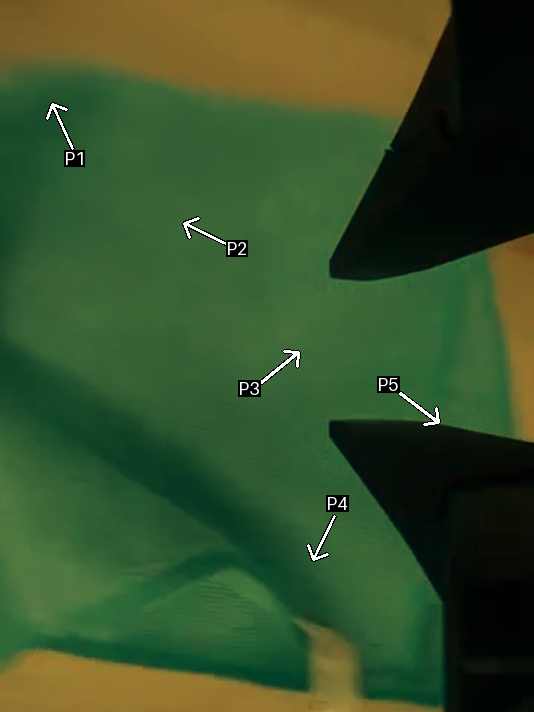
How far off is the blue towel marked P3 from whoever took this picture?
Approx. 15.9 centimetres.
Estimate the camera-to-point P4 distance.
Approx. 15.9 centimetres.
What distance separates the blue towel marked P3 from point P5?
Approx. 5.5 centimetres.
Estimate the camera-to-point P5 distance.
Approx. 16.6 centimetres.
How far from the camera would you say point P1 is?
Approx. 15.1 centimetres.
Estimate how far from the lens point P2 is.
Approx. 15.5 centimetres.
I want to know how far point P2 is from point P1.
Approx. 5.3 centimetres.
